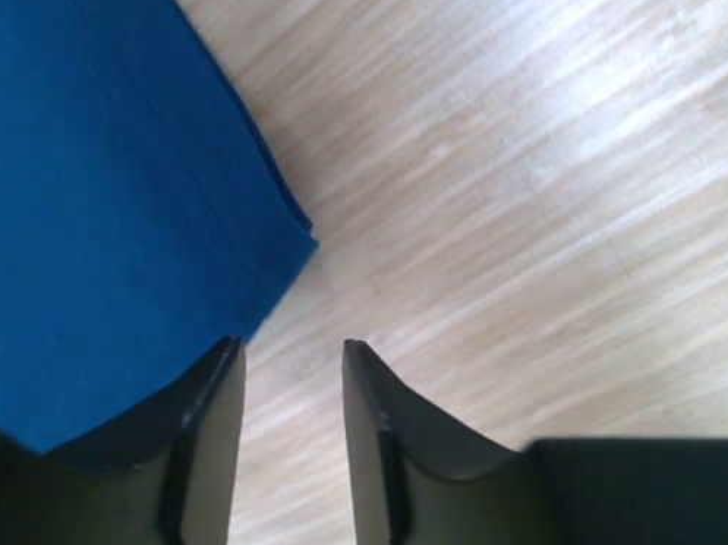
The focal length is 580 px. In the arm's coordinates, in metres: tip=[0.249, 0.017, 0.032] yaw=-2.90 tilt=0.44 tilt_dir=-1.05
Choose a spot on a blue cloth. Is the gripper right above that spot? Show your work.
Blue cloth: at (62, 207)
Spot straight below the gripper: (301, 314)
Offset right in the picture ≈ -0.067 m
Offset up in the picture ≈ 0.031 m
Picture right, in the arm's axes = (cos(yaw), sin(yaw)) = (cos(-2.90), sin(-2.90)) = (-0.971, -0.239)
Picture up, in the arm's axes = (-sin(yaw), cos(yaw)) = (0.239, -0.971)
Move = offset right × picture right + offset up × picture up = -0.067 × (-0.971, -0.239) + 0.031 × (0.239, -0.971) = (0.072, -0.014) m
New position = tip + move = (0.249, 0.017) + (0.072, -0.014) = (0.321, 0.003) m
Distance to move = √(0.072² + (-0.014)²) = 0.073 m
Lined up (within 0.02 m)? 0.073 ≥ 0.02, so no
